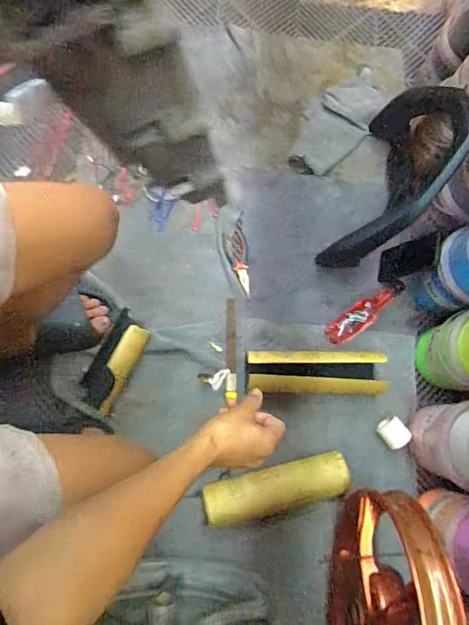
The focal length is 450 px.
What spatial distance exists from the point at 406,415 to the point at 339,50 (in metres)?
0.874

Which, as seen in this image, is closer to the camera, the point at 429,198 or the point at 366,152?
the point at 429,198

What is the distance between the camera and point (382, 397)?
3.068 feet

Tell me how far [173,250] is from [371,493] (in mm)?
613

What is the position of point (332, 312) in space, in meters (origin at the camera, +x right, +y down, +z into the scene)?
(0.216, 0.001, 0.984)

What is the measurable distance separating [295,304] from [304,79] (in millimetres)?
537

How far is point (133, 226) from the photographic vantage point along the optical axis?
98.3 centimetres

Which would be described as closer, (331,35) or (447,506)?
(447,506)

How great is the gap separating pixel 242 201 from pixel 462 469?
0.698 m

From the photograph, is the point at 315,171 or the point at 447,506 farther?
the point at 315,171

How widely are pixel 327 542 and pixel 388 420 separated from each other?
26.9 centimetres

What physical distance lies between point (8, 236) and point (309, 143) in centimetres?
77.1

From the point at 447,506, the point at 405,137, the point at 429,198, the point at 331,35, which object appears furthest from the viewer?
the point at 331,35

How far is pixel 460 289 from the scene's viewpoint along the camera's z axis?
851 millimetres

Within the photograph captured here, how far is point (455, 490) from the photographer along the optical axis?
2.850 ft

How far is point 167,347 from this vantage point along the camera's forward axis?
93.9cm

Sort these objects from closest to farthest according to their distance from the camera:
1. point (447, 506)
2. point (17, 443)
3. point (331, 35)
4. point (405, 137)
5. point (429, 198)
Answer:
point (17, 443) → point (429, 198) → point (447, 506) → point (405, 137) → point (331, 35)

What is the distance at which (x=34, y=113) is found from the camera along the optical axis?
1009mm

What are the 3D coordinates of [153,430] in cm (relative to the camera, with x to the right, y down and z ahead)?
(-16.1, 23.5, 89.0)

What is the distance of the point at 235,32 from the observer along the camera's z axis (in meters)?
1.083

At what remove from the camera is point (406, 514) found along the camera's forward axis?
687 millimetres

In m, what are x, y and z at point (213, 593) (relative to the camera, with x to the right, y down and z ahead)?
(-0.040, 0.518, 0.823)

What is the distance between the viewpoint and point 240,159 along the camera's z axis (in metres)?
1.027
